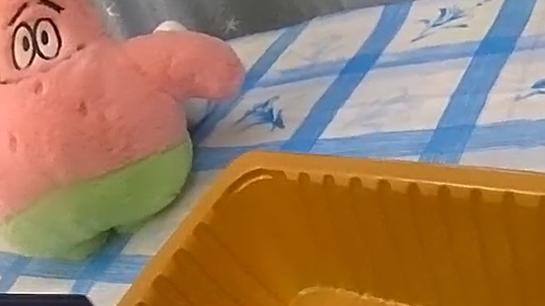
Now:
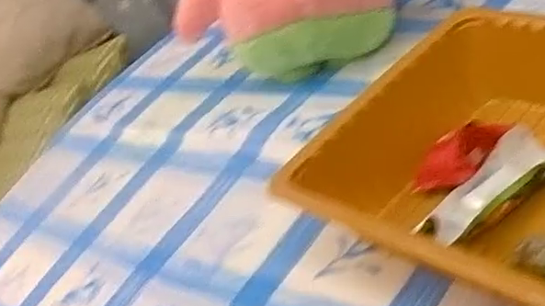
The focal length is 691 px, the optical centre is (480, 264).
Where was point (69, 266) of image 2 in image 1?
out of view
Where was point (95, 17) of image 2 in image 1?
out of view
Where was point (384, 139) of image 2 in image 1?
out of view
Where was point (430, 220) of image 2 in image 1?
out of view
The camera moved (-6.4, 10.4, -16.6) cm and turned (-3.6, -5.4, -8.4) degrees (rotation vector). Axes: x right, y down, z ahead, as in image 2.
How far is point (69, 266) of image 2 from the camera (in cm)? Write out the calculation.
In image 1: out of view, so can't triangulate
Depth by eye ~ 53.4 cm
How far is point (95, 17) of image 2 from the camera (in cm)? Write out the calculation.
In image 1: out of view, so can't triangulate
Depth by eye ~ 128.1 cm
